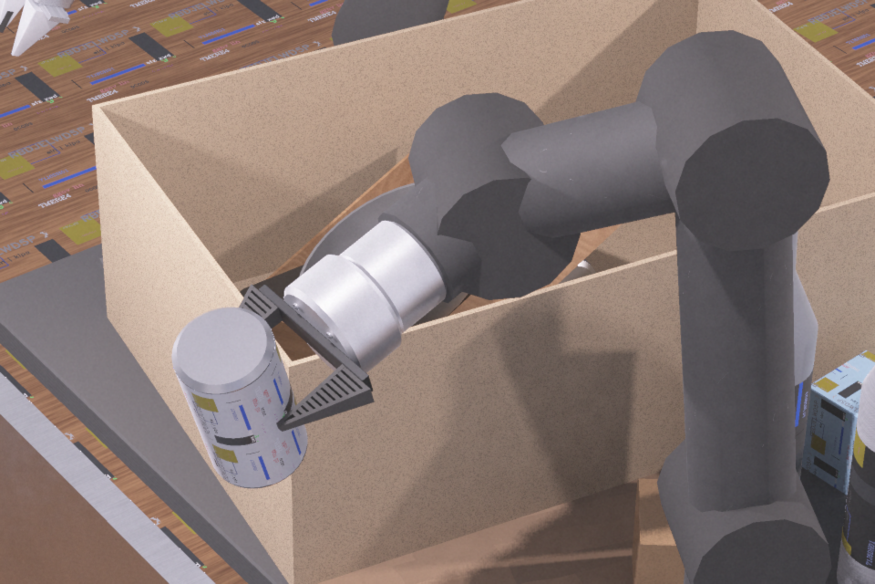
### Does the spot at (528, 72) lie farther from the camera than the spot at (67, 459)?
yes

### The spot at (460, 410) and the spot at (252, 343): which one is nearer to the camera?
the spot at (252, 343)

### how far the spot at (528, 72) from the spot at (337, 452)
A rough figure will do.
0.5 m

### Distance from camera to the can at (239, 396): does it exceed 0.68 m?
yes

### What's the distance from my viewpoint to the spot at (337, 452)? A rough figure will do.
2.0 m

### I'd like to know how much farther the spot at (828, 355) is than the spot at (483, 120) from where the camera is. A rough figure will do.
0.4 m

